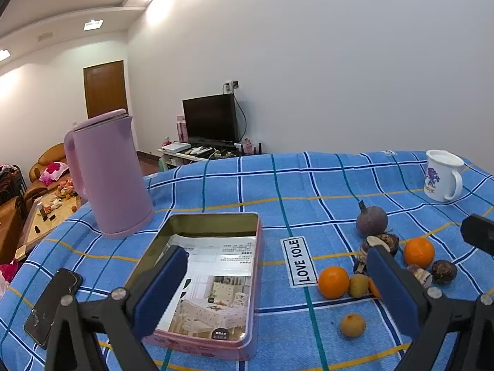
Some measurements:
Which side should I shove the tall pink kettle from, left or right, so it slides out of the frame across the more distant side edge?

left

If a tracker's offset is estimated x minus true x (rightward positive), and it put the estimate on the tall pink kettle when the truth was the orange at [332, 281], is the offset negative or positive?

negative

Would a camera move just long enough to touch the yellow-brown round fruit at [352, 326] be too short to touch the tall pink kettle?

yes

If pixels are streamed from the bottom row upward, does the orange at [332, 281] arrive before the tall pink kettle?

yes

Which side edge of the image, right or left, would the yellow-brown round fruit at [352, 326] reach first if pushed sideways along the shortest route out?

right

